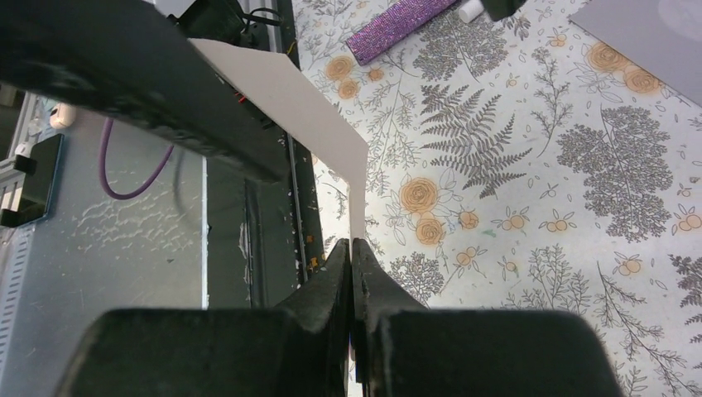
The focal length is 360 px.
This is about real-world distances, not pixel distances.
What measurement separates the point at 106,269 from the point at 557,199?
1.853 feet

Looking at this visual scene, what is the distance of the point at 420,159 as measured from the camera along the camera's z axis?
391 mm

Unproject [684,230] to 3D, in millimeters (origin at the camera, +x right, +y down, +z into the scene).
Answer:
(270, 23, 290)

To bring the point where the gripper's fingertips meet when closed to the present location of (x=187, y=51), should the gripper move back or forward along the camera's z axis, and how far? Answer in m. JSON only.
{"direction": "back", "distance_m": 0.061}

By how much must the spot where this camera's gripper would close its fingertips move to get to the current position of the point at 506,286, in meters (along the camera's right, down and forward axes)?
(0.137, 0.057, 0.171)

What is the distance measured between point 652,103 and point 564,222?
0.14 metres

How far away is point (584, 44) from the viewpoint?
0.37 meters

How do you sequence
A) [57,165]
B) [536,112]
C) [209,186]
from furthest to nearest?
[57,165], [209,186], [536,112]

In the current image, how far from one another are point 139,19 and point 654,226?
0.38m

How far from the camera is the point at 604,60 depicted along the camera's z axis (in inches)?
14.12

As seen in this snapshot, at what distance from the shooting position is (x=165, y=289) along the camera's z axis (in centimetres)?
44.5

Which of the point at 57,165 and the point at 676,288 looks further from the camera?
the point at 57,165

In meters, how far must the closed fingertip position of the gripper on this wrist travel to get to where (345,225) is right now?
0.24

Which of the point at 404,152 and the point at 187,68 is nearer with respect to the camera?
the point at 187,68

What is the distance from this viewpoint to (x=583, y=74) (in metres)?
0.36

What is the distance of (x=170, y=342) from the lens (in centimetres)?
3.1

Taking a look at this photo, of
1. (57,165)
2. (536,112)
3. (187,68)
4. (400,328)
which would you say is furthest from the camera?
(57,165)

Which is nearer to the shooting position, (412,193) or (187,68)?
(187,68)

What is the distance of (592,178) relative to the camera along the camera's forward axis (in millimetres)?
326

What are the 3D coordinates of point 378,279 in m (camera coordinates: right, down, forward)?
(0.007, 0.021, 0.097)

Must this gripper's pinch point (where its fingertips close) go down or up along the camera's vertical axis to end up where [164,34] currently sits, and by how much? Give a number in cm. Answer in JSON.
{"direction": "up", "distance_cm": 5.7}

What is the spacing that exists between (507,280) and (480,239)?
0.145 ft

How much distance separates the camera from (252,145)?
0.09 meters

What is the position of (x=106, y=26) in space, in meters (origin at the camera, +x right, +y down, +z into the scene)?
(-0.046, -0.032, 0.065)

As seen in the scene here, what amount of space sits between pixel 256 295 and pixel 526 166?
315mm

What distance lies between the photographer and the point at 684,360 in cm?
26.4

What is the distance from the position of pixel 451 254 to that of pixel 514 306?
0.07 metres
